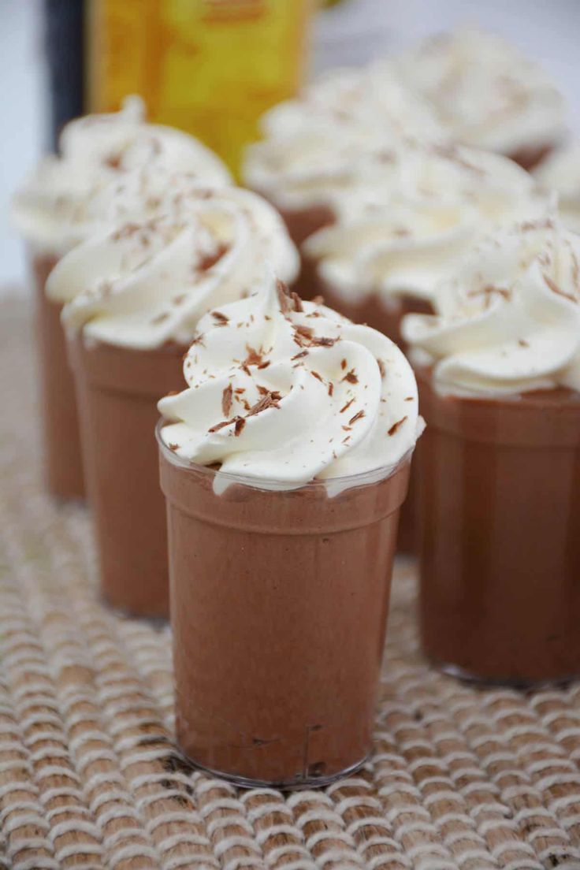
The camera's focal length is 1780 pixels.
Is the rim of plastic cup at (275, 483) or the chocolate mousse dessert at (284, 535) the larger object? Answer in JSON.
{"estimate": "chocolate mousse dessert"}
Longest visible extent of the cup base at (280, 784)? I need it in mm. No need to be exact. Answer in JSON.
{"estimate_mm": 32}
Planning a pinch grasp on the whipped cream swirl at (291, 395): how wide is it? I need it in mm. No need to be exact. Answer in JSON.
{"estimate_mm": 46}
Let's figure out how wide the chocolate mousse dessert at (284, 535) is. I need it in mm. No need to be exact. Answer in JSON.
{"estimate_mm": 40}
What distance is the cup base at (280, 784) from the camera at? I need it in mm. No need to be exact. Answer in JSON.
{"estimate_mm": 331}
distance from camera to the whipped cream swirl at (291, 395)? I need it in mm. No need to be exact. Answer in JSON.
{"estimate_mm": 311}
